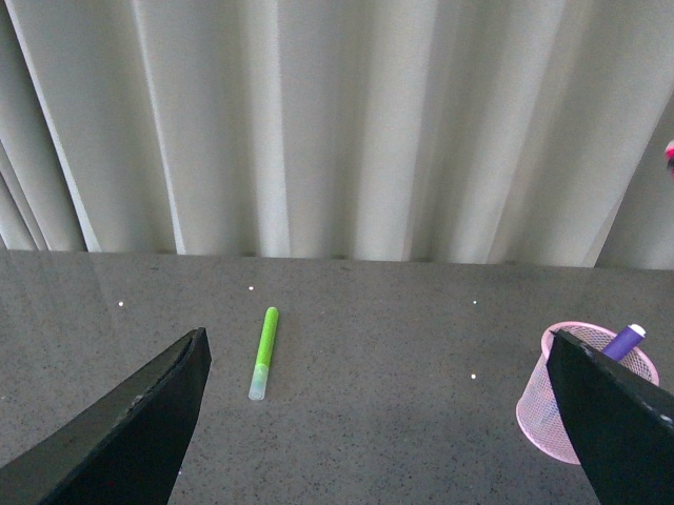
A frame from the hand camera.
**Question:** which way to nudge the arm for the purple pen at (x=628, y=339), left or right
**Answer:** right

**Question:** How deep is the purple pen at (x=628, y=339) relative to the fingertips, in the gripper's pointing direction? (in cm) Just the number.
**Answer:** 17.2

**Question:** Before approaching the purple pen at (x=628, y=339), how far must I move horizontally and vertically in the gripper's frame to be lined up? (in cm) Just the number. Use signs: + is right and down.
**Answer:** [21.9, 14.8]

